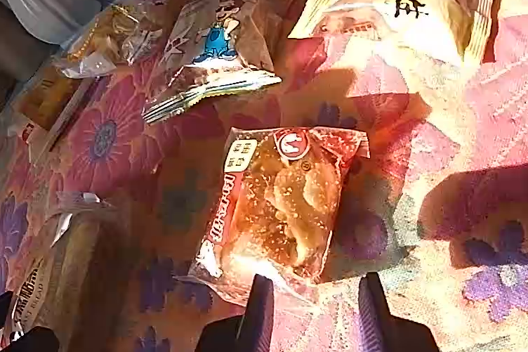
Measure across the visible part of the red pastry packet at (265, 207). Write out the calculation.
Real size ≈ 4.7 cm
Edge pixels: (219, 194), (333, 228)
Size in the image = √((333 - 219)² + (228 - 194)²) = 119 px
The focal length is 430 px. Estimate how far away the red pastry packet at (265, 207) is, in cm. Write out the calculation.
Distance from the camera = focal length · real size / size in the image = 430 · 4.7 / 119 = 17.0 cm
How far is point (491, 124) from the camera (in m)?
0.161
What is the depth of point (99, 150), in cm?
29.6
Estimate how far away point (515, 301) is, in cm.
12.9
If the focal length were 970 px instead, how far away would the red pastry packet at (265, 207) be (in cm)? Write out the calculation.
Distance from the camera = focal length · real size / size in the image = 970 · 4.7 / 119 = 38.3 cm
